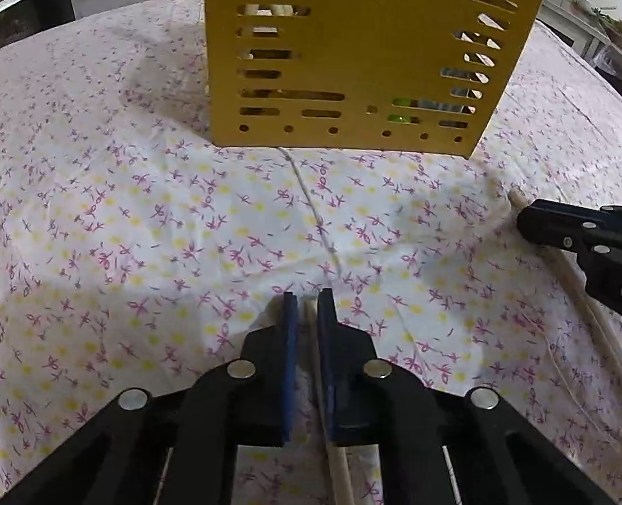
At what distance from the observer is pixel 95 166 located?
5.98 inches

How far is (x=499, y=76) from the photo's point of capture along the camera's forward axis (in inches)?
5.67

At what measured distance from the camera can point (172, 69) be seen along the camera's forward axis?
202mm

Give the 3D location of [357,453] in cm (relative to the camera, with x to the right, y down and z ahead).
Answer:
(1.6, 7.0, 10.6)

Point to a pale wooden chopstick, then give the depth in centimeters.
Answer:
(348,495), 9.5 centimeters

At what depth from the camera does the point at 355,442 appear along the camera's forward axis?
72 millimetres

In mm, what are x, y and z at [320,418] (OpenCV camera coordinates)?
(4, 58, 111)

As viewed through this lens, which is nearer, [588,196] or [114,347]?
[114,347]

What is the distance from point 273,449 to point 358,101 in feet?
0.503

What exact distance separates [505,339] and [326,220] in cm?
9.7

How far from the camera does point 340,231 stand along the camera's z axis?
151 millimetres

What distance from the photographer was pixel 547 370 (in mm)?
126

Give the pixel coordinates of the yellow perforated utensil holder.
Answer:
(358, 46)

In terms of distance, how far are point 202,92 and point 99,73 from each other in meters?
0.092

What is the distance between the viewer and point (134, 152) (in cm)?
16.0

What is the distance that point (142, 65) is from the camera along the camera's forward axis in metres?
0.202

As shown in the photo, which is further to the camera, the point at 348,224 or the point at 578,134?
the point at 578,134

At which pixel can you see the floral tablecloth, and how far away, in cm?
(77, 226), 13.3 cm

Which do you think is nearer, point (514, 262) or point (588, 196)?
point (514, 262)
